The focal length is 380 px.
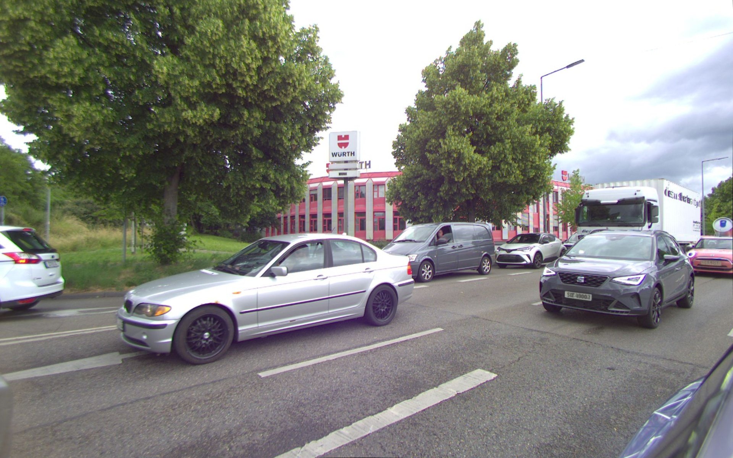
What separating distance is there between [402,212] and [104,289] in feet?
51.0

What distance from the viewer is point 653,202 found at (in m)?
15.4

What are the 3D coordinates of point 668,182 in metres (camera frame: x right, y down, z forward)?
(12.49, -1.64, 15.43)

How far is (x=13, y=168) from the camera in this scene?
2765 centimetres

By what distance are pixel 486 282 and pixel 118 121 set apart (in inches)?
435

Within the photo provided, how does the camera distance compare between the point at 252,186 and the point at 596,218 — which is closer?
the point at 252,186

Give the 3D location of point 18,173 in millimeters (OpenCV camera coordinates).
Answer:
(-25035, -3592, 27624)

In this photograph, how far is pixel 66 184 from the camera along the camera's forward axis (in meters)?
11.0

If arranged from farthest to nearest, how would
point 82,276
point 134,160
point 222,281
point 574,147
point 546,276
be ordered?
1. point 574,147
2. point 134,160
3. point 82,276
4. point 546,276
5. point 222,281

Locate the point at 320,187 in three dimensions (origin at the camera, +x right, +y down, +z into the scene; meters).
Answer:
(-4.68, -4.05, 43.41)

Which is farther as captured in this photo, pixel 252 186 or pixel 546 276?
pixel 252 186

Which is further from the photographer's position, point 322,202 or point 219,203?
point 322,202

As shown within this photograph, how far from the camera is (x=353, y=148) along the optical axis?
2688 cm

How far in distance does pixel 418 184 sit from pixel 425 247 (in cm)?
801

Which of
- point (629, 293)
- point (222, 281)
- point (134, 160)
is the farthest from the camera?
point (134, 160)

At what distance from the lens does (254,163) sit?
37.9ft

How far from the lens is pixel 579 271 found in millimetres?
6303

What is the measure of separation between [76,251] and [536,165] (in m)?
23.3

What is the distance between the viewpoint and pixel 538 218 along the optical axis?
4358 cm

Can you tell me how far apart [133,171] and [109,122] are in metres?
1.51

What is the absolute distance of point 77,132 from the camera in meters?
8.58

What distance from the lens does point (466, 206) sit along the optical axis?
2157 centimetres

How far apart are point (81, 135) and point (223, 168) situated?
3.54 metres
